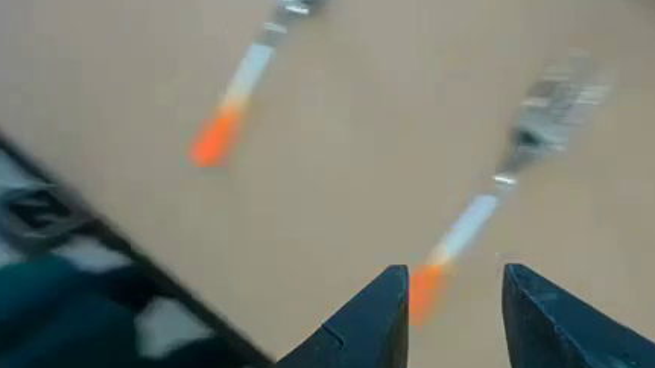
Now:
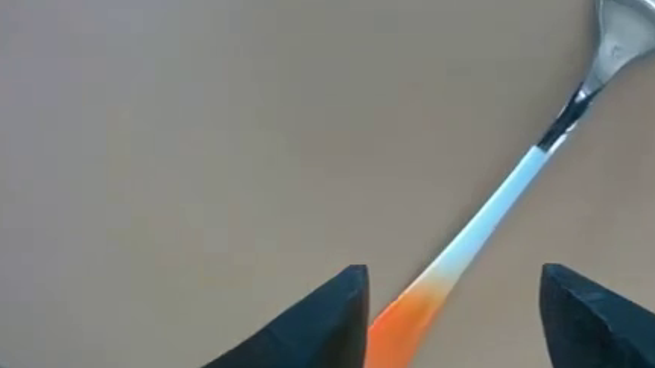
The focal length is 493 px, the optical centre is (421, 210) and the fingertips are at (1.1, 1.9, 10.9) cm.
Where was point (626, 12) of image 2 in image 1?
[529, 136]
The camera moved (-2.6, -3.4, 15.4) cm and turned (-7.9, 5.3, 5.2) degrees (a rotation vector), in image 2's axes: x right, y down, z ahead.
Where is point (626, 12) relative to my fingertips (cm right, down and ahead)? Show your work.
Same point in image 1: (529, 136)
Lens distortion: small
Without the rotation = (529, 136) rotated by (7.9, -5.3, -5.2) degrees = (474, 59)
Parallax in x = 474 - 626 = -152 px
Pixels from centre = 474 - 421 = 53 px
Depth = (focal length * move right - pixels from centre * move ahead) / parallax = (493 * (-2.6) - 53 * 15.4) / (-152) = (-1281.8 - 816.2) / (-152) = -2098 / (-152) = 13.8 cm
Right of the camera = (x - centre x) * depth / focal length = (626 - 421) * 13.8 / 493 = 5.7 cm
Down from the camera = (y - centre y) * depth / focal length = (12 - 210) * 13.8 / 493 = -5.5 cm
Offset = (right, down, depth) - fingertips = (5.7, -5.5, 13.8) - (1.1, 1.9, 10.9) = (4.6, -7.4, 2.9) cm
Between the fingers? no
